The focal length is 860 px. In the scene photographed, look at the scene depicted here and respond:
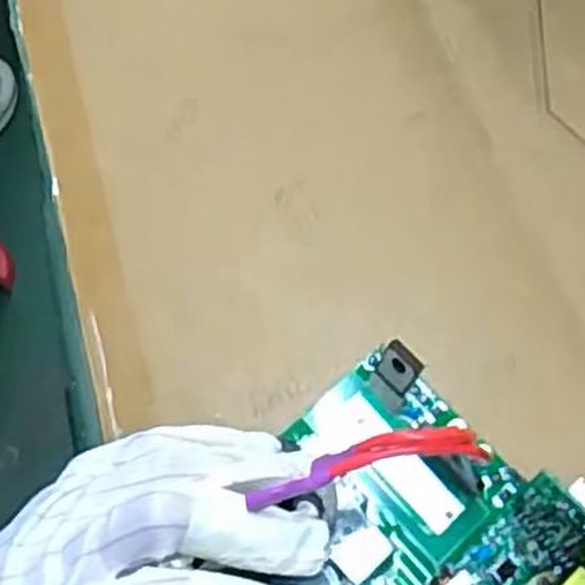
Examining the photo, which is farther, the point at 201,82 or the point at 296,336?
the point at 201,82

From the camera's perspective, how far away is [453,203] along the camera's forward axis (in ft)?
1.282

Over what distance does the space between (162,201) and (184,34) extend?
0.324ft

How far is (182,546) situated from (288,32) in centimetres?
27.2

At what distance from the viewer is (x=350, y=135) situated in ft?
1.330

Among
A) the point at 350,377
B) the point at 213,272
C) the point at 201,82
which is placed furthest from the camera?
the point at 201,82

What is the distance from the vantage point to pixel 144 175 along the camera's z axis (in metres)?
0.405

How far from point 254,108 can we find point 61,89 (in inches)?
3.94

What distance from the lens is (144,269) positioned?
38.8cm

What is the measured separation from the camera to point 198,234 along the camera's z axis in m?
0.394

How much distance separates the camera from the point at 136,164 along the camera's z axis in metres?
0.408

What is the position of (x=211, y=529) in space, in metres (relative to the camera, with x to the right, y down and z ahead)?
(-0.023, 0.068, 0.257)

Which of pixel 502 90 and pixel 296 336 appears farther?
pixel 502 90

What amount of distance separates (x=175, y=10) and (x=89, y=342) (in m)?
0.187

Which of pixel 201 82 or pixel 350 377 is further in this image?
pixel 201 82

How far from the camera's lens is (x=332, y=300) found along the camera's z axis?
37.7cm

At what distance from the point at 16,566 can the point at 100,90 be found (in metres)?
0.244

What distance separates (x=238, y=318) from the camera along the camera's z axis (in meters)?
0.372

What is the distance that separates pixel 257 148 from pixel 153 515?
20.5 centimetres

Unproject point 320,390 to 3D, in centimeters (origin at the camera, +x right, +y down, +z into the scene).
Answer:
(1.2, 3.9, 35.2)

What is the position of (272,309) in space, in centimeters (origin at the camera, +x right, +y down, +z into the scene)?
(-0.9, 0.7, 37.4)

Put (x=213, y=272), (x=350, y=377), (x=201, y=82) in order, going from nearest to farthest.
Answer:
(x=350, y=377) → (x=213, y=272) → (x=201, y=82)

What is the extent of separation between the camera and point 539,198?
1.284 feet
